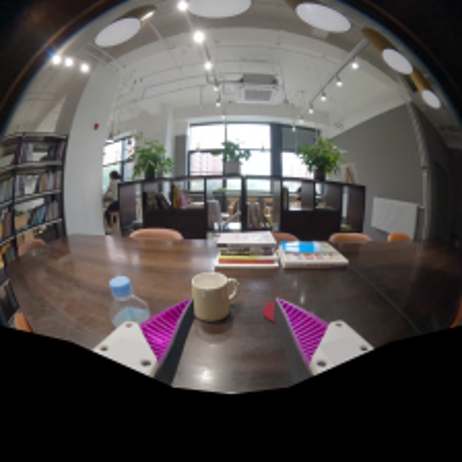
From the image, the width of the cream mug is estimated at 9 centimeters.
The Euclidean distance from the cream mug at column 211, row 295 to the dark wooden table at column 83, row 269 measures 62 centimeters.
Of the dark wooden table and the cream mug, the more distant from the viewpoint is the dark wooden table.
